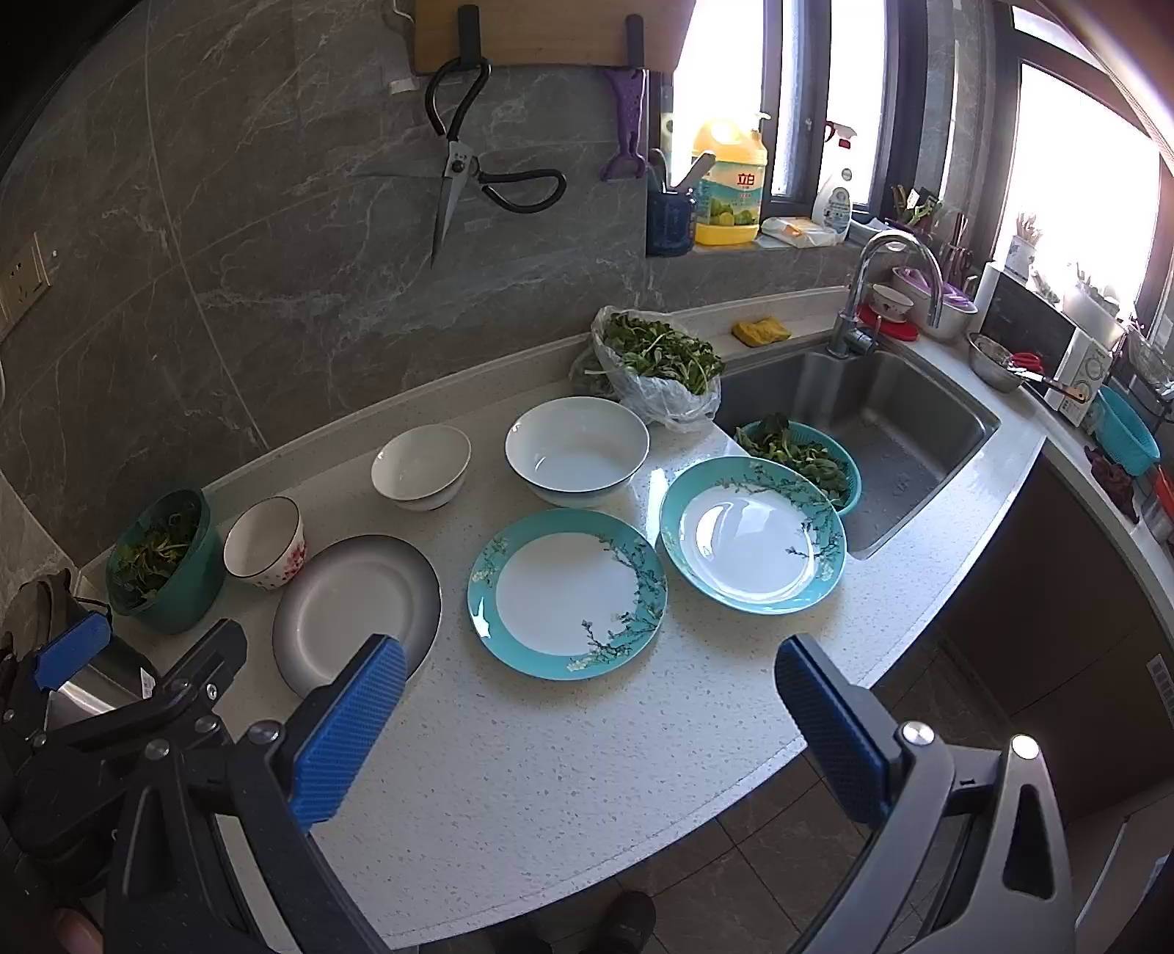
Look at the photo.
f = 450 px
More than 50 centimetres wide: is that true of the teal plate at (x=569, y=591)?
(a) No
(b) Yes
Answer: (a) No
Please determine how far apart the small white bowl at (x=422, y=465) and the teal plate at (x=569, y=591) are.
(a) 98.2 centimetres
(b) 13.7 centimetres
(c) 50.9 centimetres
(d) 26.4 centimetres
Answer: (d) 26.4 centimetres
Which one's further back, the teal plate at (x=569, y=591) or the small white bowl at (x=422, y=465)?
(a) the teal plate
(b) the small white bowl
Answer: (b) the small white bowl
